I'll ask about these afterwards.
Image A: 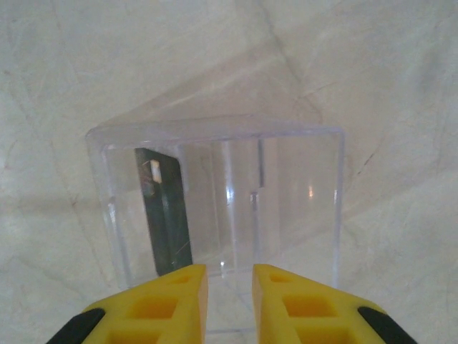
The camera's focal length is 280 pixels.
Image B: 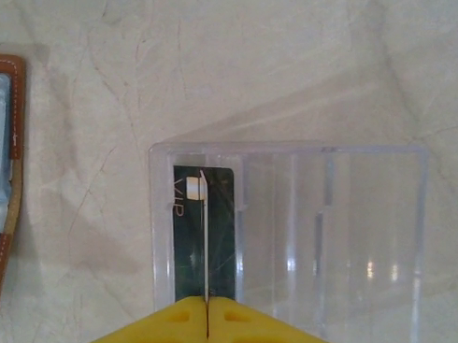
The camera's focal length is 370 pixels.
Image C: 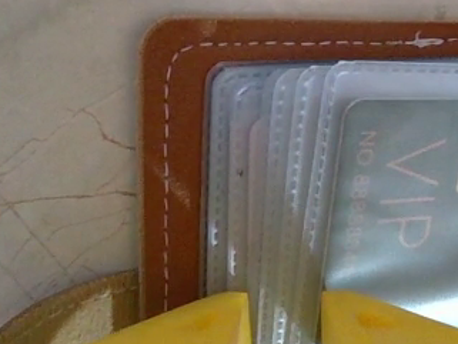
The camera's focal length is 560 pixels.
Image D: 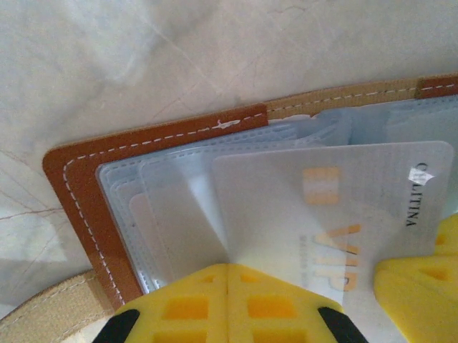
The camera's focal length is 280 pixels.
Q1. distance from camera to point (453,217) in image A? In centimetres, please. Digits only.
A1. 22.1

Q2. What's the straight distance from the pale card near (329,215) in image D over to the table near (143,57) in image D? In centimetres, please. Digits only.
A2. 6.3

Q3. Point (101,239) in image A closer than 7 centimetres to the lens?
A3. no

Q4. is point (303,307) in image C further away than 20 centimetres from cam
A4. no

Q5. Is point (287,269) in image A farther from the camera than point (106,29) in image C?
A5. yes

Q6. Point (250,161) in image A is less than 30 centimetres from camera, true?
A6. yes

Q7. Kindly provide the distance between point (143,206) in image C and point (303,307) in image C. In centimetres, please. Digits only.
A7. 3.1

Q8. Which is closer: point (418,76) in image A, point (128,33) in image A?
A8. point (128,33) in image A

